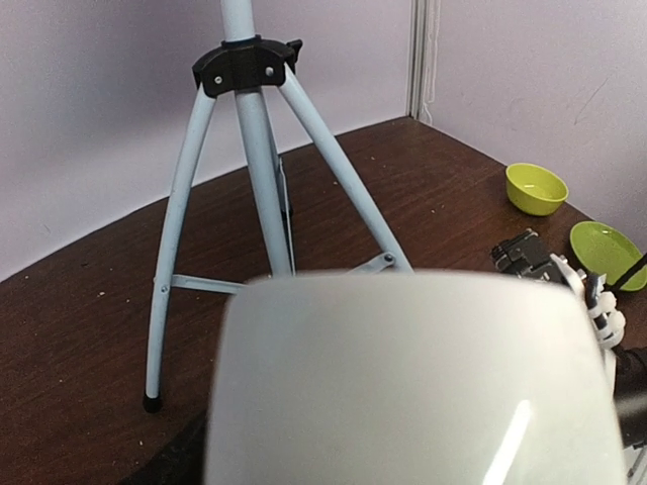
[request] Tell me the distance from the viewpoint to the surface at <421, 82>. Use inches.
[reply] 31 inches
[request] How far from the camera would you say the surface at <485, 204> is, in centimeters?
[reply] 52 centimeters
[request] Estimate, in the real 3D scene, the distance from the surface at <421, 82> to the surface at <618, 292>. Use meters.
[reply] 0.67 meters
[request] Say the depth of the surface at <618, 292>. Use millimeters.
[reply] 374 millimeters
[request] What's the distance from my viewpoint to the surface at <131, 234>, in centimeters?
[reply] 50 centimeters
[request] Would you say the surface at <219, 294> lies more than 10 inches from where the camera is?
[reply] yes
